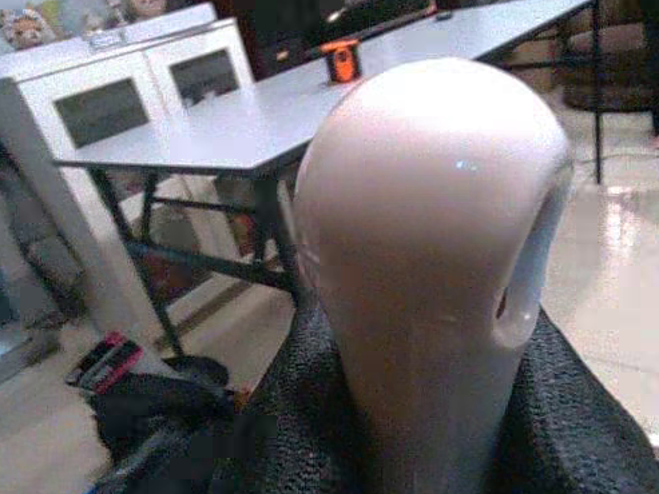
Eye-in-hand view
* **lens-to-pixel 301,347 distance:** 2.7 inches
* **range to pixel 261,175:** 29.6 inches
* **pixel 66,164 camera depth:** 44.5 inches
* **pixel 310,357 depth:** 2.6 inches
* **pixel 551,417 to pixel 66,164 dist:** 47.9 inches
